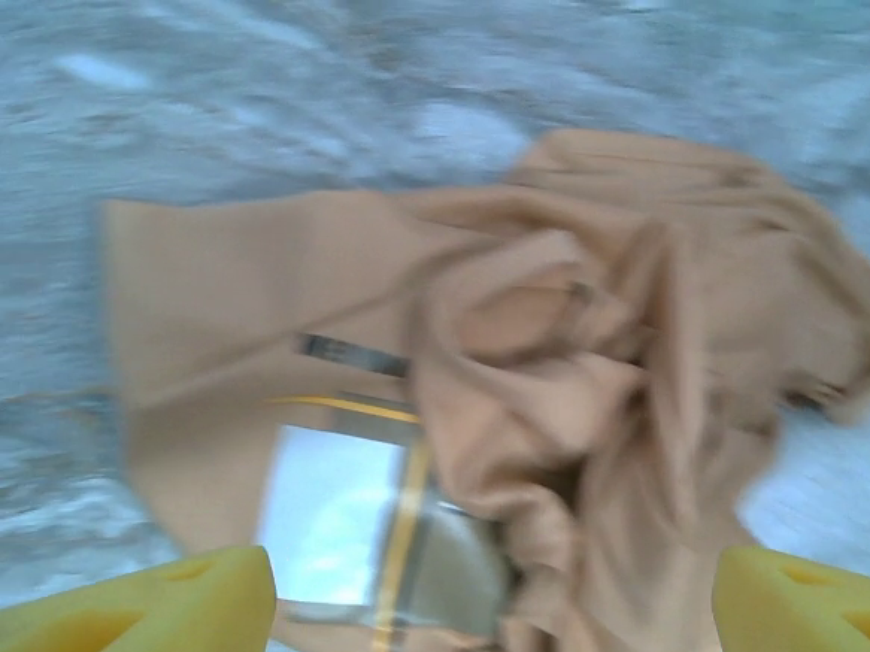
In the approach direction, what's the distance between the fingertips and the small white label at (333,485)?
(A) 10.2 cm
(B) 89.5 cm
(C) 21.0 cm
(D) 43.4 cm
A

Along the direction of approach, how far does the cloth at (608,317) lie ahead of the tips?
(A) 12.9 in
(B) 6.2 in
B

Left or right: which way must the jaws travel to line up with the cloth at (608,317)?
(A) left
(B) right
B

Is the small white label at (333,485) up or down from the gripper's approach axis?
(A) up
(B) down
B

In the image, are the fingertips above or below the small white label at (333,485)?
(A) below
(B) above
A

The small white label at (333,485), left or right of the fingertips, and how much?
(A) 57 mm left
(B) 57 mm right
A

